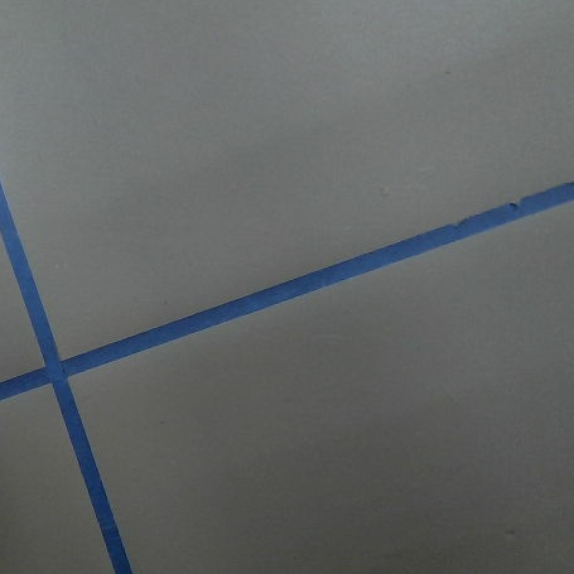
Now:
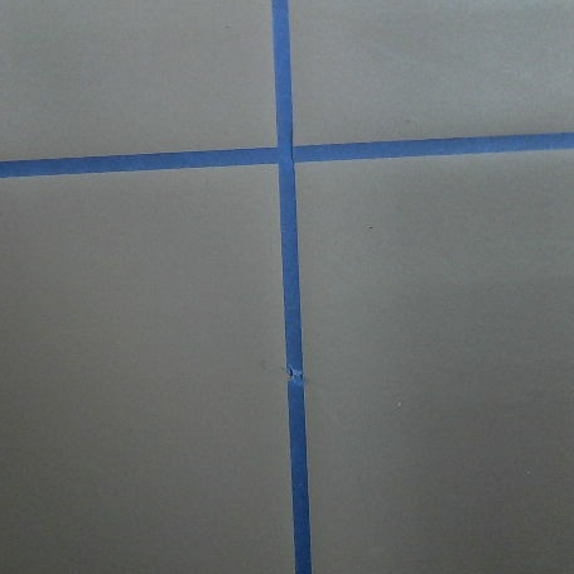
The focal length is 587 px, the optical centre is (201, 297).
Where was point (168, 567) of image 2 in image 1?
out of view
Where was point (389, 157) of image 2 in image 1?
[158, 344]
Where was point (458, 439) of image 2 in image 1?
out of view
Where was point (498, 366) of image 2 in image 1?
[340, 533]
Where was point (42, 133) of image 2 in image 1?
out of view
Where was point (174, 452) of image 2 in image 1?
out of view
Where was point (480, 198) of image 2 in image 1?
[263, 360]
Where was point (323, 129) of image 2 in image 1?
[85, 336]
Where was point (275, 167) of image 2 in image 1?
[50, 386]
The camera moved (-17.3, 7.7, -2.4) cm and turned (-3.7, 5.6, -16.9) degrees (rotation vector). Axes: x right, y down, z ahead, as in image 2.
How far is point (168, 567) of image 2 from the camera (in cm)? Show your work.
Match in image 1: out of view, so can't triangulate
Depth by eye ≈ 36.3 cm
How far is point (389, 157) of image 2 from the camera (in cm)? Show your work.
Match in image 1: (158, 344)
Lens distortion: small
With the camera's turn undone = (158, 344) rotated by (3.7, -5.6, 16.9) degrees = (94, 284)
Disparity in x = 94 - 389 = -295 px
Pixels from centre = 94 - 201 = -107 px
Depth = (focal length * move right - pixels from centre * move ahead) / disparity = (587 * (-17.3) - (-107) * (-2.4)) / (-295) = (-10155.1 - 256.8) / (-295) = -10411.9 / (-295) = 35.3 cm
